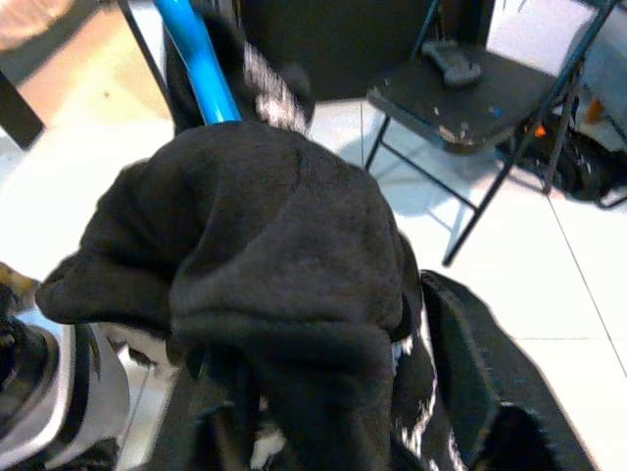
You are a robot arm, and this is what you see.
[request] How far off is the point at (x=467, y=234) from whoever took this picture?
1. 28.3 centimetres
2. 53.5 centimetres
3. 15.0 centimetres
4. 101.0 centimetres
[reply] 4
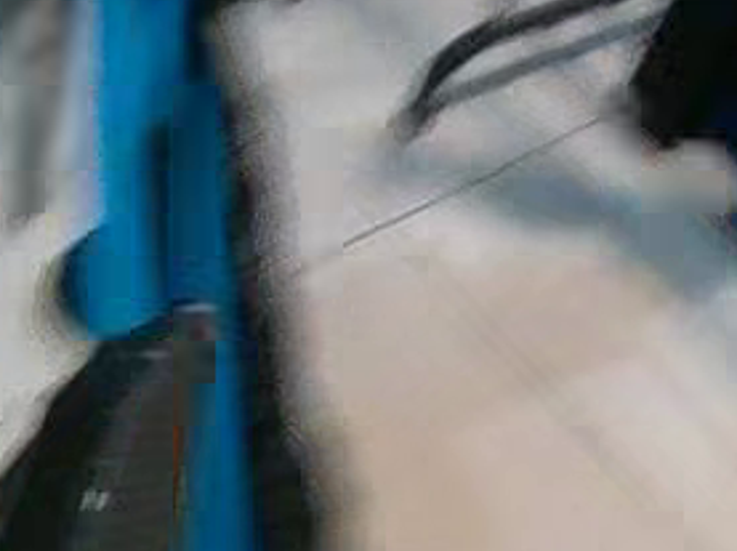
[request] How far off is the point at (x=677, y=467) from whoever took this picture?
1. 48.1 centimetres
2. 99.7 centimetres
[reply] 2
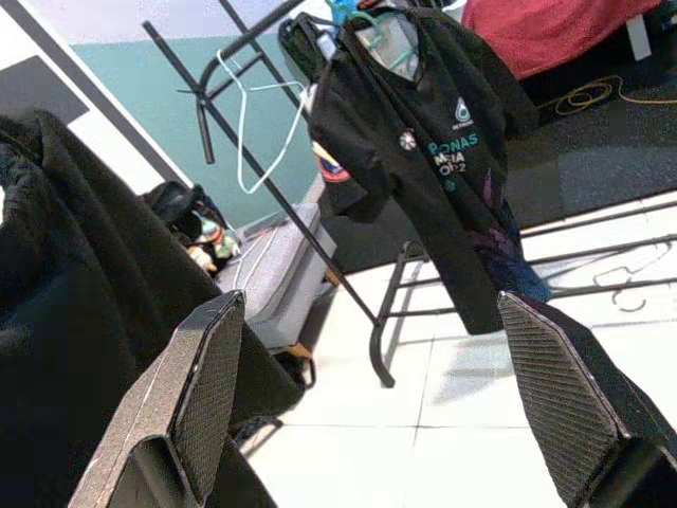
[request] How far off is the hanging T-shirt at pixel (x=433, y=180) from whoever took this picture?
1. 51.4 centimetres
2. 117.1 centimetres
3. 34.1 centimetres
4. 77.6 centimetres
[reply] 4
